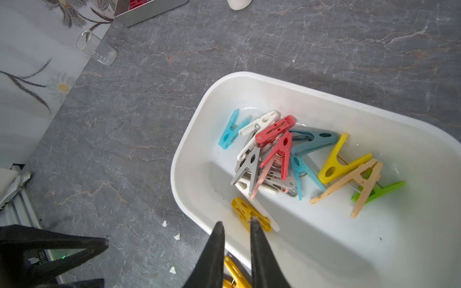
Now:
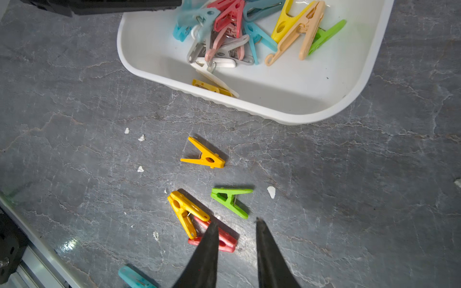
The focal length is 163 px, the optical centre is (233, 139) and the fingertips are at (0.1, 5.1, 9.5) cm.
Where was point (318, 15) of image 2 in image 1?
[375, 178]
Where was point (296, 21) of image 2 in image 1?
[348, 173]
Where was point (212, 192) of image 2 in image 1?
out of view
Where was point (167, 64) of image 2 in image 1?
[209, 171]
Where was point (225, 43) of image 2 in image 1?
[270, 175]
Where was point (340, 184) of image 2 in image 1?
out of view
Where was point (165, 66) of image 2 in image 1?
[207, 174]
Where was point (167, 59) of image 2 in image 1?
[211, 164]
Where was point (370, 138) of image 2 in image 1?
out of view
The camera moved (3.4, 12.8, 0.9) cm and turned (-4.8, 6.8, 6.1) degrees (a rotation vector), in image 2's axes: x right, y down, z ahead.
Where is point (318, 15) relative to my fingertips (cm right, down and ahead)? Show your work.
Match in image 1: (375, 178)
Lens distortion: small, but non-square pixels can throw off triangulation
Estimated depth ≈ 17.0 cm
Right of the camera ≈ 8.9 cm
Down from the camera ≈ -12.1 cm
Offset = (right, down, depth) - fingertips = (8.9, -12.1, 17.0) - (0.1, 5.1, 9.5) = (8.8, -17.2, 7.5) cm
Would closing now pinch that exact spot? no
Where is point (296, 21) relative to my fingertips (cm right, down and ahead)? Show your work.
Match in image 1: (348, 173)
Lens distortion: small, but non-square pixels can throw off triangulation
Estimated depth ≈ 18.1 cm
Right of the camera ≈ 7.0 cm
Down from the camera ≈ -12.2 cm
Offset = (right, down, depth) - fingertips = (7.0, -12.2, 18.1) - (0.1, 5.1, 9.5) = (6.9, -17.3, 8.6) cm
Would closing now pinch that exact spot? no
